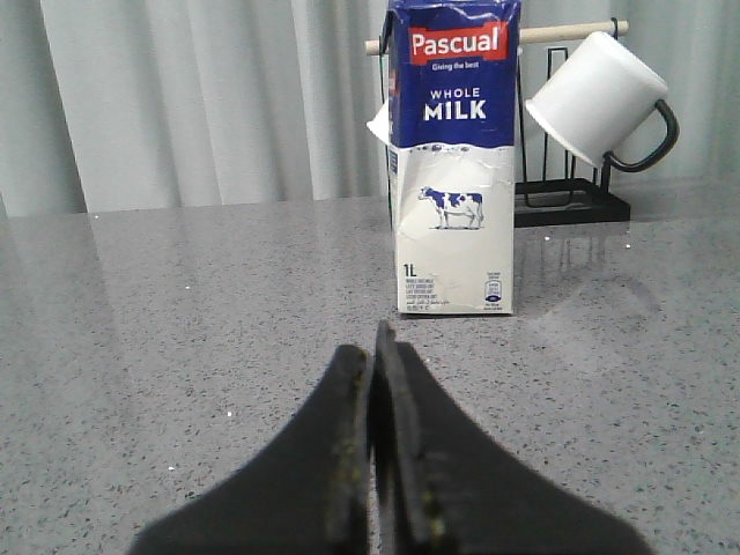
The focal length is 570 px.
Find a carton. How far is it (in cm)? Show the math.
Pixel: (451, 51)
Endpoints: (390, 157), (513, 157)
Apparent size = 513 - 390 = 123 px
Real size ≈ 7.4 cm
Distance = focal length × real size / apparent size = 570 × 7.4 / 123 = 34.3 cm
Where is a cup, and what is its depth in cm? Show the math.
Pixel: (602, 93)
Endpoints: (562, 66), (660, 158)
Apparent size = √((660 - 562)² + (158 - 66)²) = 134 px
Real size ≈ 11.5 cm
Distance = focal length × real size / apparent size = 570 × 11.5 / 134 = 48.9 cm
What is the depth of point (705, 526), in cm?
20.2
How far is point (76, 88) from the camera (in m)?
0.679
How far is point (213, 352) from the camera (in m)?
0.353
